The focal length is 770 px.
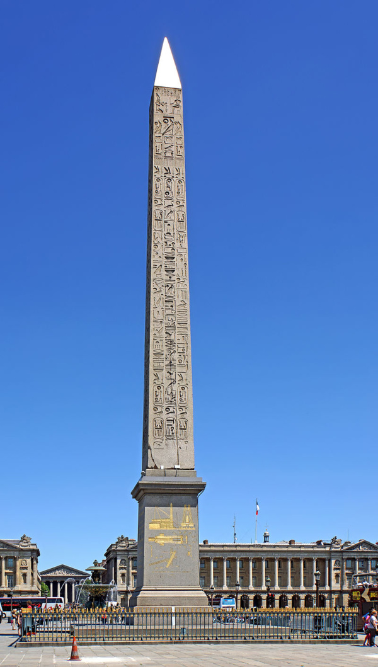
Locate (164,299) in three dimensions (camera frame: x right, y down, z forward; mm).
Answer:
(-740, -1038, 23453)

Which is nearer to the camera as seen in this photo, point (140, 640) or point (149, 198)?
point (140, 640)

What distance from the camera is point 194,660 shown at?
50.3 feet

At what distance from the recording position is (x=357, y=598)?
2986 cm

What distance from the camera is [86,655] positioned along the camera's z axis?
16656 mm

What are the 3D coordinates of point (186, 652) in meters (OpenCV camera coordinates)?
(-0.05, 7.09, 17.08)

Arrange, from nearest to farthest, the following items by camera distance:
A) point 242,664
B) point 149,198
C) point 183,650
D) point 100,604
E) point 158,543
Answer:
point 242,664
point 183,650
point 158,543
point 149,198
point 100,604

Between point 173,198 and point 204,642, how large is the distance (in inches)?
521

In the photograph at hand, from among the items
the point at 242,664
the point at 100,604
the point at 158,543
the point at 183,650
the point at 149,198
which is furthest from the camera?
the point at 100,604

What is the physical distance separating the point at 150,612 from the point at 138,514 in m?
3.67

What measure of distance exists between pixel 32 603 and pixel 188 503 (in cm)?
4979

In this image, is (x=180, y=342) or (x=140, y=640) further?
(x=180, y=342)

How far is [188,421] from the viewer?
22.4 meters

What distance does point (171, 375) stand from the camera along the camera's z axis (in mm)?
22688

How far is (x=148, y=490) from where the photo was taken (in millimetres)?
21672

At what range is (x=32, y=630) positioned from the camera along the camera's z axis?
21812 millimetres

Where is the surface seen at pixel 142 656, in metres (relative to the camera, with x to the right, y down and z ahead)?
(-0.99, 6.82, 16.22)

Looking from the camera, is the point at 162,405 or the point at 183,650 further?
the point at 162,405

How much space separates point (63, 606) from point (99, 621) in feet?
154

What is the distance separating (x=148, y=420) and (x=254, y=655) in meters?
7.70

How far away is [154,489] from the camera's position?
21656mm

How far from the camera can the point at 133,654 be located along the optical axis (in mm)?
16703

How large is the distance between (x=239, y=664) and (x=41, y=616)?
1050cm
